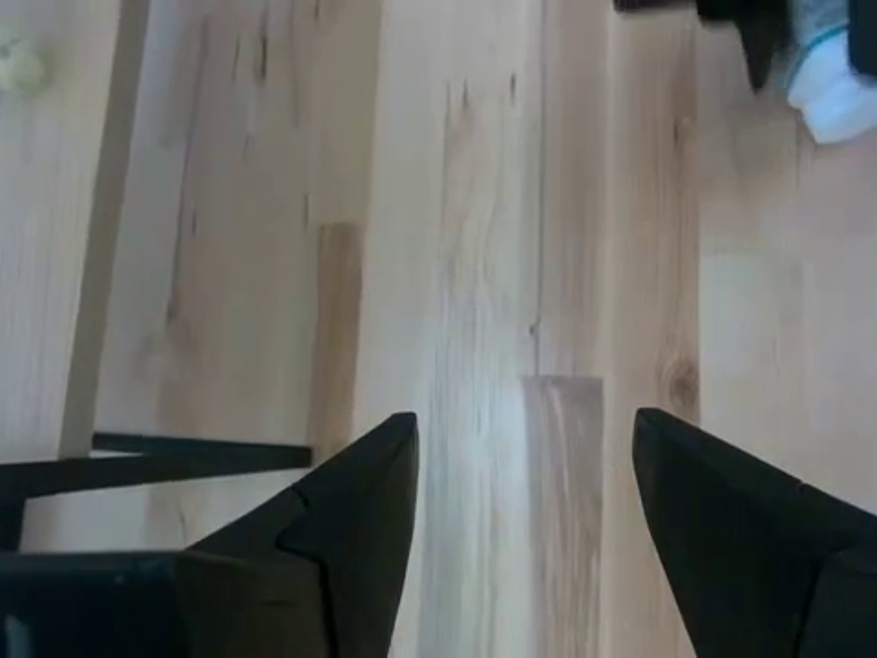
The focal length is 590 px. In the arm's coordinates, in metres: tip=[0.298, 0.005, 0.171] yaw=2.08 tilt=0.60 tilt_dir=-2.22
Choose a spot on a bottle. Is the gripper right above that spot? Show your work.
Bottle: pixel (848, 103)
Spot straight below the gripper: (595, 448)
Gap right in the picture ≈ 0.117 m
Gap up in the picture ≈ 0.143 m
Picture right, in the arm's axes = (cos(yaw), sin(yaw)) = (cos(2.08), sin(2.08)) = (-0.487, 0.873)
Picture up, in the arm's axes = (-sin(yaw), cos(yaw)) = (-0.873, -0.487)
Move = gap right * picture right + gap up * picture up = 0.117 * (-0.487, 0.873) + 0.143 * (-0.873, -0.487) = (-0.182, 0.033) m
Goal = tip + move = (0.298, 0.005) + (-0.182, 0.033) = (0.116, 0.038) m
Distance to move = sqrt((-0.182)^2 + 0.033^2) = 0.185 m
Lined up (within 0.02 m)? 0.185 >= 0.02, so no
